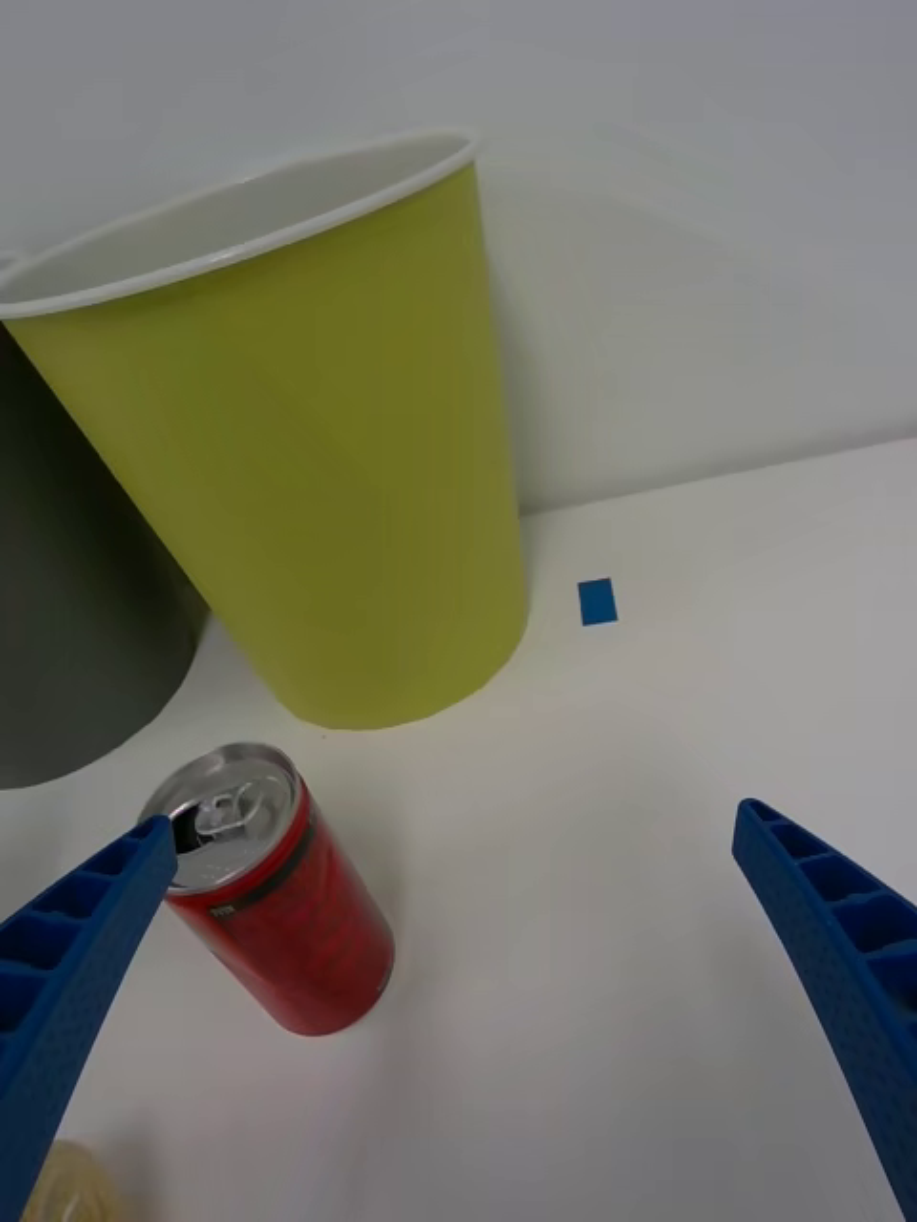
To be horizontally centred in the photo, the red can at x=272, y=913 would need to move right.
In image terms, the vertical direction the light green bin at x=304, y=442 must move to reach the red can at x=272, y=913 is down.
